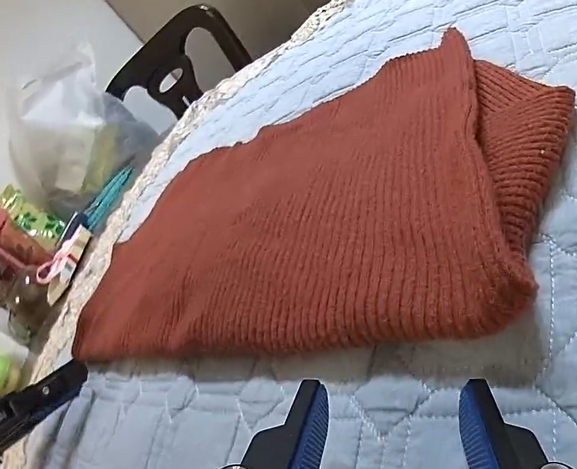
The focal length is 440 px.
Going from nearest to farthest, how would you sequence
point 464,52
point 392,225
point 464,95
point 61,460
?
point 392,225 → point 464,95 → point 464,52 → point 61,460

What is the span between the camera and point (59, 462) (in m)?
0.27

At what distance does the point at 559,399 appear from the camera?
3.64 inches

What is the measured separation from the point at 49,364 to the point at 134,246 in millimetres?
212

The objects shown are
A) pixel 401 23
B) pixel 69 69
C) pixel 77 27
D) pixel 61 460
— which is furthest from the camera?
pixel 77 27

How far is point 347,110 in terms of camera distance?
26.7 cm

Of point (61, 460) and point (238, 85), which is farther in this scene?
point (238, 85)

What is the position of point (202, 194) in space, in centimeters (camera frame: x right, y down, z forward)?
(-6.8, -3.1, 33.4)

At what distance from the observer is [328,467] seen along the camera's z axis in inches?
5.07

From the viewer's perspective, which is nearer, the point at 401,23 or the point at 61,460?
the point at 61,460

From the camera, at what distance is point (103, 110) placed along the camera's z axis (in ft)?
3.02

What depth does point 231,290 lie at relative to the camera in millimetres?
201

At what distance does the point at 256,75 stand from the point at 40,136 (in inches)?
24.25

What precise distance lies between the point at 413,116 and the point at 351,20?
0.33 meters

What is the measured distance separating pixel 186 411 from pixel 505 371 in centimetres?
15.4

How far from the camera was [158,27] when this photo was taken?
1.27 m

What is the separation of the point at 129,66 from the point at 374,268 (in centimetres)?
100.7

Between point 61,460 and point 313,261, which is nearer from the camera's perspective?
point 313,261

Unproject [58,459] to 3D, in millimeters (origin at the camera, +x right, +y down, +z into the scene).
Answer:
(-193, 164, 276)

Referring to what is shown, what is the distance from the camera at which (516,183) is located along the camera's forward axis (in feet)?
0.45

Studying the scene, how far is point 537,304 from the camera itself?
4.55 inches

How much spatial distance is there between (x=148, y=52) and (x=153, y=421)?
0.93 meters

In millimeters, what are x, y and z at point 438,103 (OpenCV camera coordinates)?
(69, -65, 195)
